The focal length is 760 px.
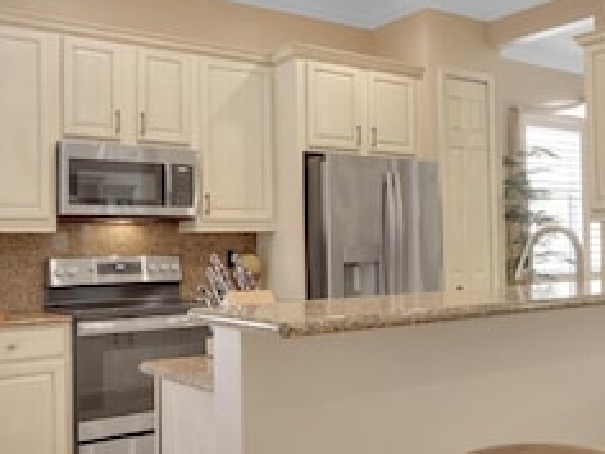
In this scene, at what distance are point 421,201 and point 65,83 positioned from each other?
2200 millimetres

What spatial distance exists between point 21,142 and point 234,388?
3114 millimetres

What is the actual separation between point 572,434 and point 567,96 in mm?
4570

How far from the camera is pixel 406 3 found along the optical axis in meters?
5.43

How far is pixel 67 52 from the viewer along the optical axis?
446 centimetres

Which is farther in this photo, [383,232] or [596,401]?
[383,232]

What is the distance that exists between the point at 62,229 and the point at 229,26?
1679 millimetres

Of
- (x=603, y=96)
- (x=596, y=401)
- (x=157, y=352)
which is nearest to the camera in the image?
(x=596, y=401)

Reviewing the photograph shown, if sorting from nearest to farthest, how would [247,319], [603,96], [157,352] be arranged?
1. [247,319]
2. [603,96]
3. [157,352]

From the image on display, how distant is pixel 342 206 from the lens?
4.80 metres

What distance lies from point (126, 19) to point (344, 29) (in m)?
1.56

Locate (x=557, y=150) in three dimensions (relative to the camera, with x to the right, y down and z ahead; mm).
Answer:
(2229, -671, 6338)

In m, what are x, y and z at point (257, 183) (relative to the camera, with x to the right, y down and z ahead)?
(-0.25, -0.28, 5.01)

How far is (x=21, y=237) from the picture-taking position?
4633mm

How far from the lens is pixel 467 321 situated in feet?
6.25

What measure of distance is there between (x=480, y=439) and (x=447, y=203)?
11.4 ft

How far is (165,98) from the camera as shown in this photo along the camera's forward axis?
4.72 metres

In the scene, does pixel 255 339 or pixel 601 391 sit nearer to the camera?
pixel 255 339

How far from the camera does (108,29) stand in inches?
179

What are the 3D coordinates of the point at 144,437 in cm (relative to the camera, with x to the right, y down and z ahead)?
(-79, 112, 432)

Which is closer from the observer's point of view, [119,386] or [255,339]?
[255,339]

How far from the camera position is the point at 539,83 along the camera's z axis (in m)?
5.85

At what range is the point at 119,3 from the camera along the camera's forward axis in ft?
16.2
